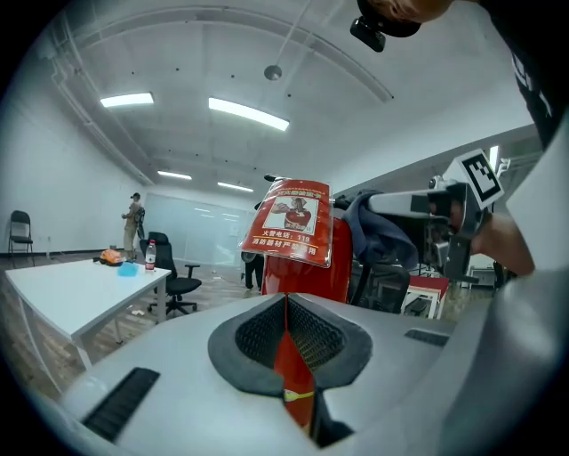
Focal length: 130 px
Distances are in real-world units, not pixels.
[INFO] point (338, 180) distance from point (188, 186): 553 cm
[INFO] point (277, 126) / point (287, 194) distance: 220 cm
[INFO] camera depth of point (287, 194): 18 cm
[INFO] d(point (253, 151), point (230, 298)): 390 cm
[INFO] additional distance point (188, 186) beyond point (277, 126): 289 cm
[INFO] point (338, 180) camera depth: 242 cm
